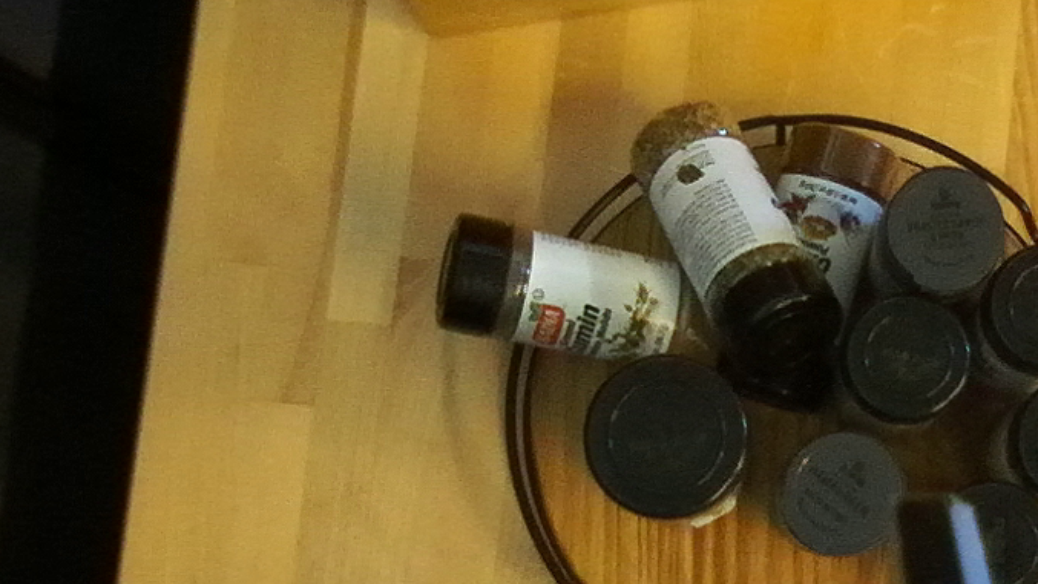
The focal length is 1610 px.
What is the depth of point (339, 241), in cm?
68.9
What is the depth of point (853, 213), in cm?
62.1
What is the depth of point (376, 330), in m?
0.687
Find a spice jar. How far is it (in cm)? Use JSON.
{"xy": [750, 267], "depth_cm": 57.1}
